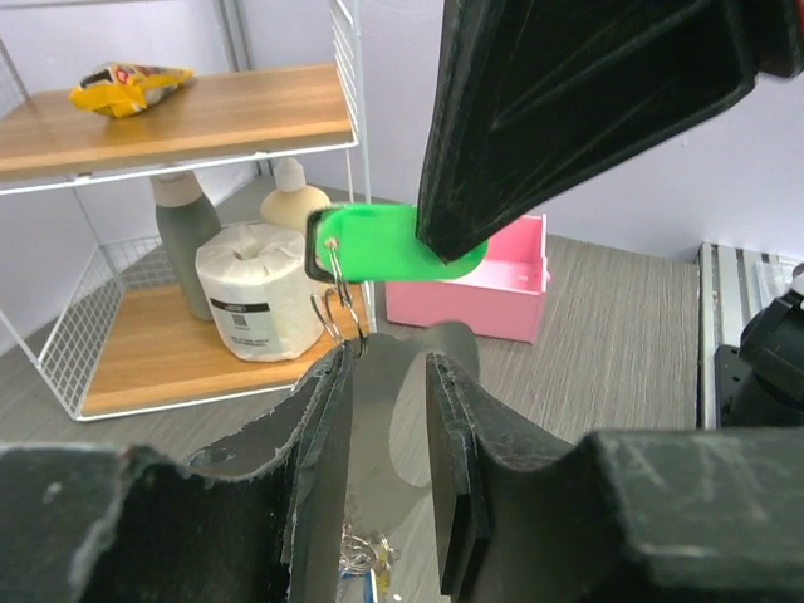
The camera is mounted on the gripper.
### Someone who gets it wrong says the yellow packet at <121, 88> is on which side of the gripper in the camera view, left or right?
right

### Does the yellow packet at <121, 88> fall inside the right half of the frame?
no

